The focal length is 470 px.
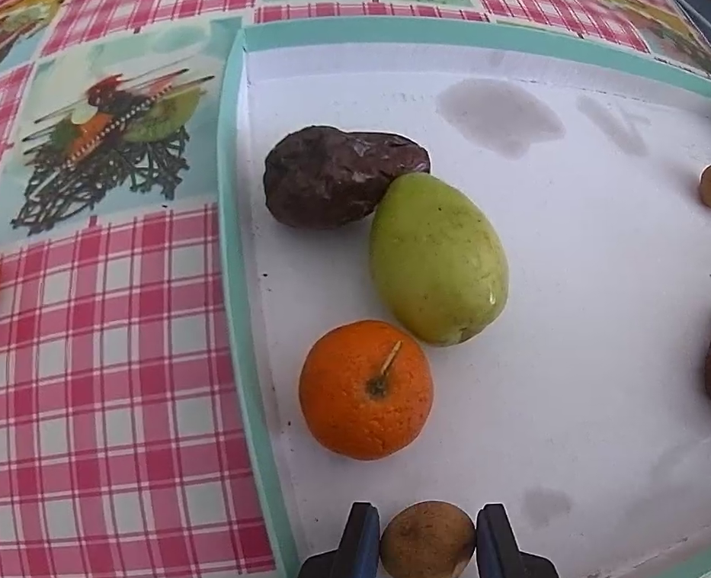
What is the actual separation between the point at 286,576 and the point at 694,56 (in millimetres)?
403

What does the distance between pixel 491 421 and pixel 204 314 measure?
0.10m

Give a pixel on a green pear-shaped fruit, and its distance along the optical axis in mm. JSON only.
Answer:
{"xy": [435, 258], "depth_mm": 118}

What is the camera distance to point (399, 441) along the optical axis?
110 millimetres

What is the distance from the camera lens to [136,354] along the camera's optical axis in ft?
0.45

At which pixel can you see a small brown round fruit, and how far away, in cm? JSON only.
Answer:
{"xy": [427, 543], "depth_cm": 10.2}

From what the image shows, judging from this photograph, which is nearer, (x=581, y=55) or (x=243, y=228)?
(x=243, y=228)

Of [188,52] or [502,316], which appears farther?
[188,52]

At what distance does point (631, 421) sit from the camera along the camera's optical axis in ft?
0.46

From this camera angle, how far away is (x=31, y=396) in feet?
0.42

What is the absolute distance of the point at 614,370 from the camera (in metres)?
0.15

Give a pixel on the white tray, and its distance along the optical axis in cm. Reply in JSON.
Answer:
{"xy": [230, 220], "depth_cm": 12.8}

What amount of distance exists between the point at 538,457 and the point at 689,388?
0.255ft

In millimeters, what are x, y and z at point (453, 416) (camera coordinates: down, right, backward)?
(38, 29, -134)

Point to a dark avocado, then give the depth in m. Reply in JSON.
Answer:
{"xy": [341, 177], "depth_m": 0.129}

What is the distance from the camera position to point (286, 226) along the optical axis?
15.6cm

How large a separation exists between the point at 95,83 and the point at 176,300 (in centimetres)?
13.0

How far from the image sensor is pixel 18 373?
13.0 cm

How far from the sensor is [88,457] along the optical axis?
122 mm

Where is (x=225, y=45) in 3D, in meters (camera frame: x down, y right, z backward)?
(-0.118, -0.064, -0.196)

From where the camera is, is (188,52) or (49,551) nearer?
(49,551)
